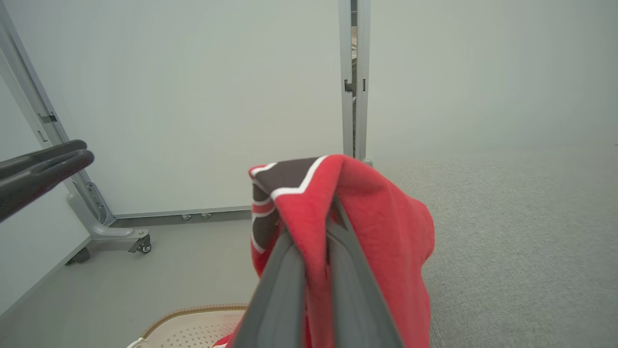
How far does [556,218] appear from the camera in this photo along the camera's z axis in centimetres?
29.5

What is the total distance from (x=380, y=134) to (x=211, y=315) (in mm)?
670

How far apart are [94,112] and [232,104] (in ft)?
1.512

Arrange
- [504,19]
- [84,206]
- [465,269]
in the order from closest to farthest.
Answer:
[465,269], [504,19], [84,206]

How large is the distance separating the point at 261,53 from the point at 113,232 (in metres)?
0.798

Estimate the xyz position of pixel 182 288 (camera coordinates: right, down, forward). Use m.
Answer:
(-0.373, 0.341, 0.694)

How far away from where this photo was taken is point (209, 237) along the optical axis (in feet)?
2.895

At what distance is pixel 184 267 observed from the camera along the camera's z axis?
0.763 meters

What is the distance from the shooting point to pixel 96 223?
0.813m

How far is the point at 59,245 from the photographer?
707mm

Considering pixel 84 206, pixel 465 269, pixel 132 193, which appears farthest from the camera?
pixel 132 193

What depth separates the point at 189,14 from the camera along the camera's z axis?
633 mm

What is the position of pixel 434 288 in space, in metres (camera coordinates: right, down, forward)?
(0.143, 0.130, 0.264)

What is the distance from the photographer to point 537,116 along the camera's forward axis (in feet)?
2.412

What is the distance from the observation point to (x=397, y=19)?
0.631 meters

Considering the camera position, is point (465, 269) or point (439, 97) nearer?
point (465, 269)

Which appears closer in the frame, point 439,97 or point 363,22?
point 363,22

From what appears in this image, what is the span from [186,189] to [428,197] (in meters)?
0.814

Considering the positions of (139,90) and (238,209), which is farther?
(238,209)

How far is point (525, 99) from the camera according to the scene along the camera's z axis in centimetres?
71.4

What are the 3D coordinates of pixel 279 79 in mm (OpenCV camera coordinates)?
(-84, -280, 708)

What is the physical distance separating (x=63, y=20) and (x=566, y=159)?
1275mm

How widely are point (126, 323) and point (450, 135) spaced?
1.098m
